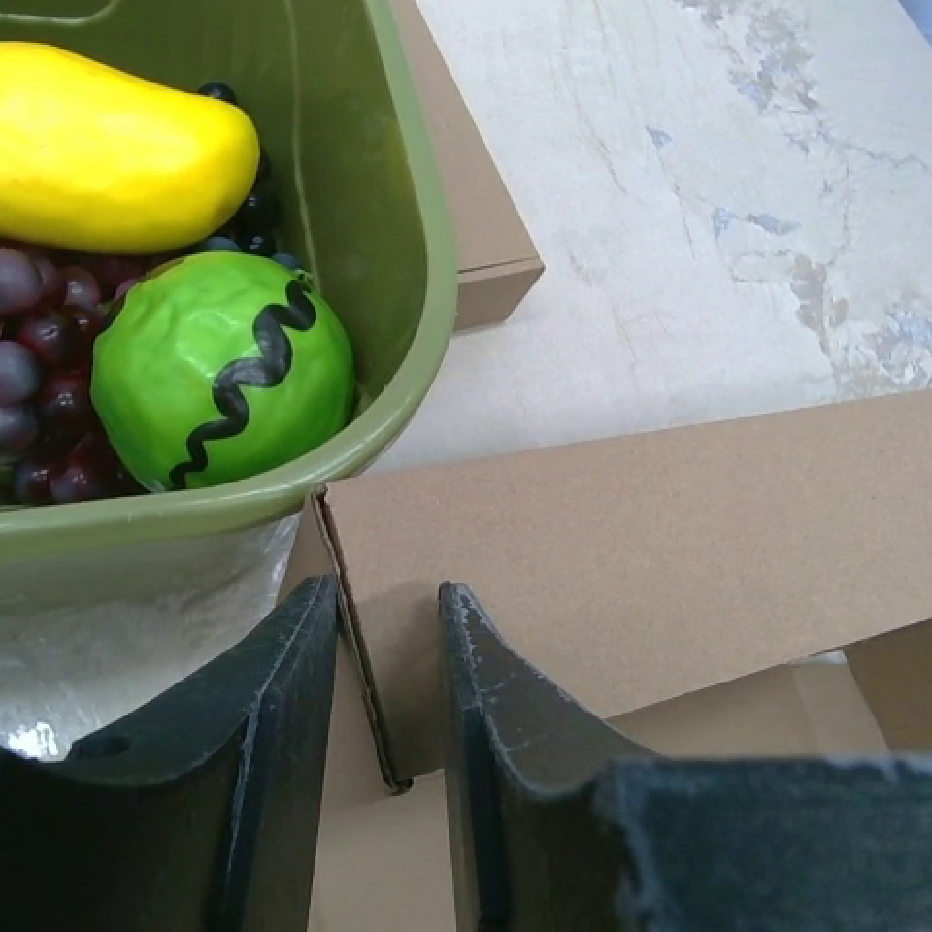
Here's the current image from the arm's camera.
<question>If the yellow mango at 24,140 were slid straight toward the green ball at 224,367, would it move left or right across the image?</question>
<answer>right</answer>
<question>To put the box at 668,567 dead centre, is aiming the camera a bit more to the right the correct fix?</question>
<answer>yes</answer>
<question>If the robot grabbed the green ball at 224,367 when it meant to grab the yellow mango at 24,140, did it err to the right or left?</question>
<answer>right</answer>
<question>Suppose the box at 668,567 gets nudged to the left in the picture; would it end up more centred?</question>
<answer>yes</answer>
